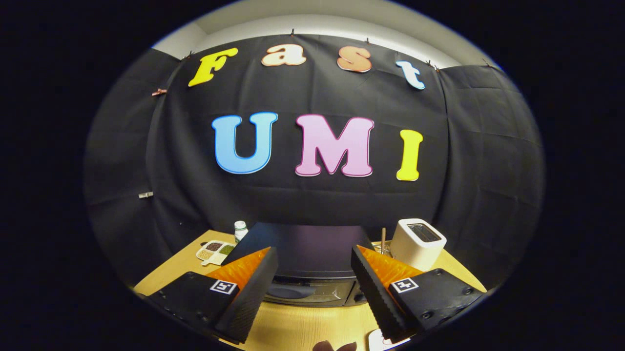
how far is it the point at [401, 210] to the point at [414, 204]
In inches, please. Digits only. 4.1
how far is it the point at [346, 114] to the point at [399, 91]
In inches, please. Digits only. 15.7
how far is it the point at [363, 120] to the point at [359, 160]
In inches, please. Digits only. 9.1
What's the distance from my viewpoint to the point at [408, 184] (inches)? Digits only. 31.0
